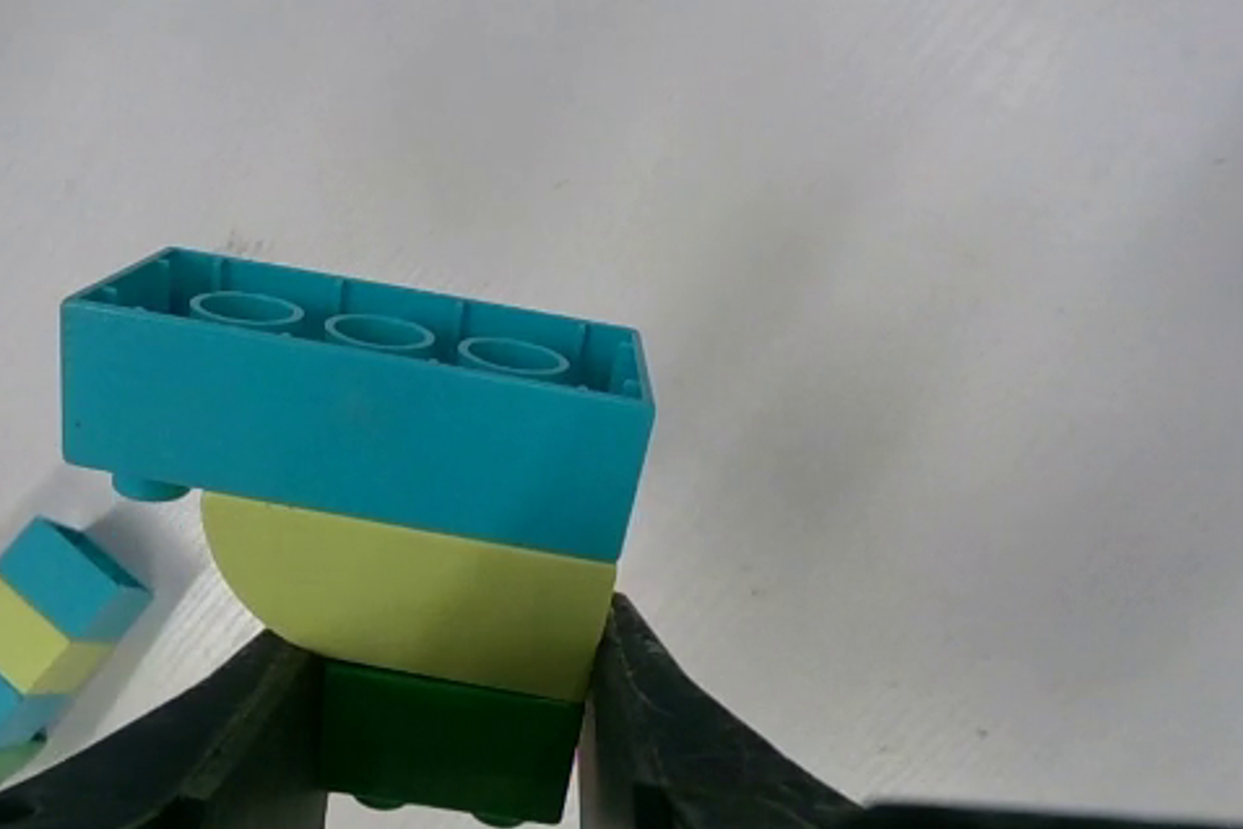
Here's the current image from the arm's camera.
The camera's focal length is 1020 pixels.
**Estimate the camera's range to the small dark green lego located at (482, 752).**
Around 122 mm.

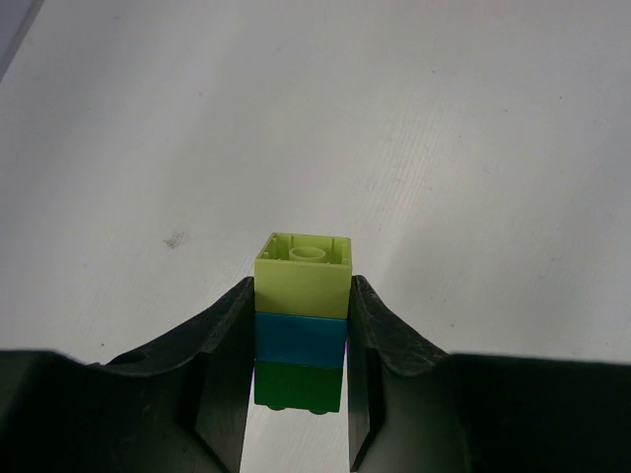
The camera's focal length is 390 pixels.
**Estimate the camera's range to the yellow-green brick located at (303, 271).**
Around 123 mm.

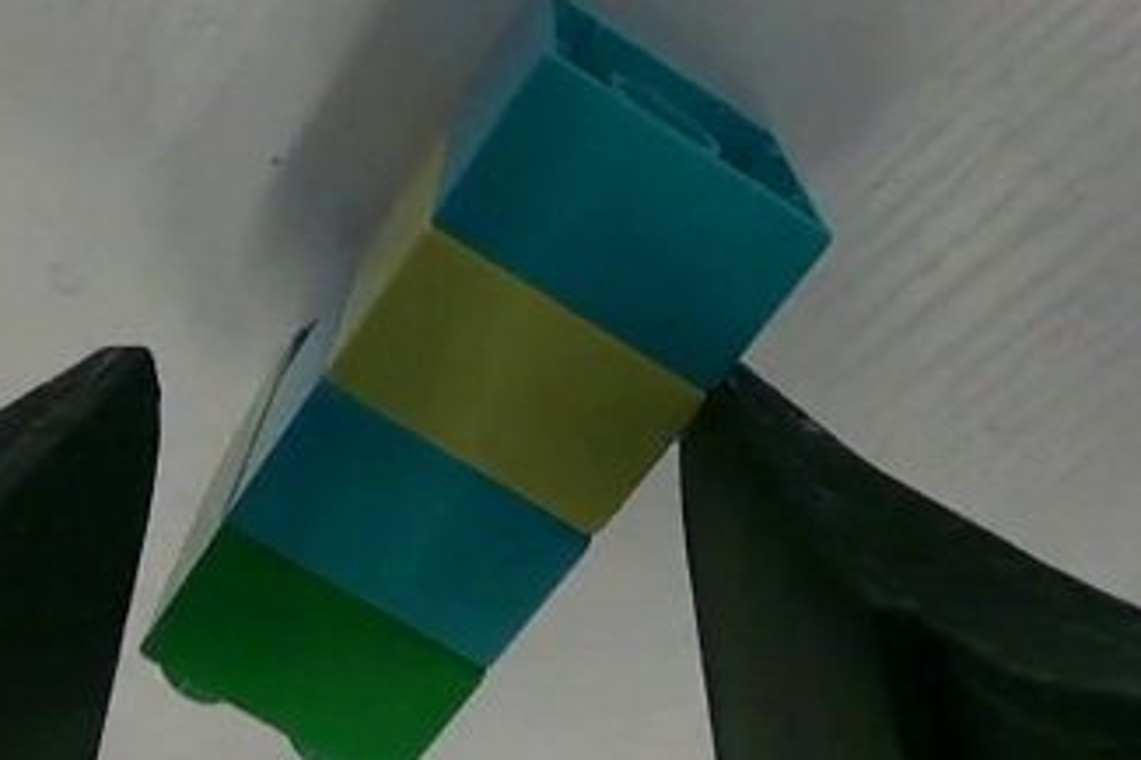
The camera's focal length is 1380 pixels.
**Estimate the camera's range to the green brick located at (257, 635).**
Around 140 mm.

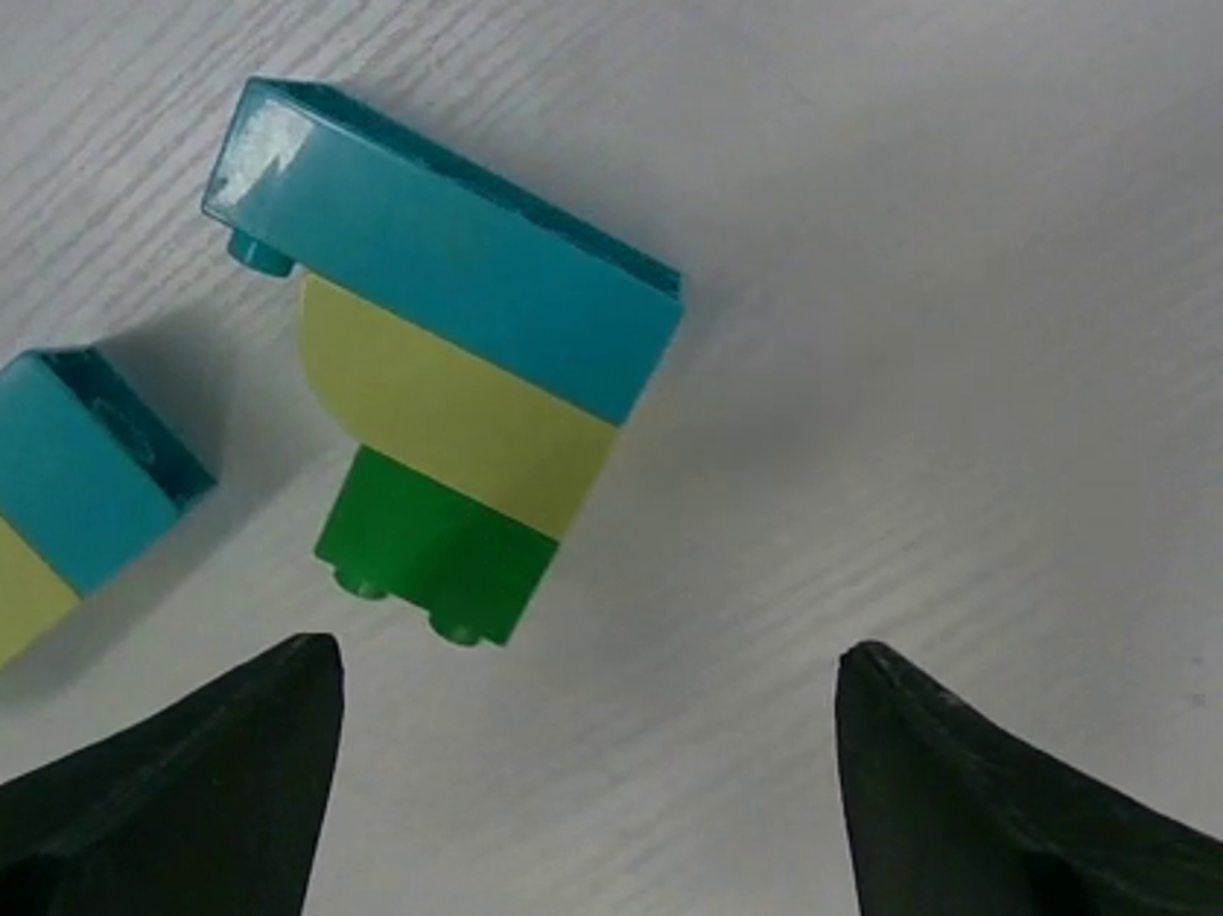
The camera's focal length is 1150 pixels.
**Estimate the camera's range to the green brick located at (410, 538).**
Around 163 mm.

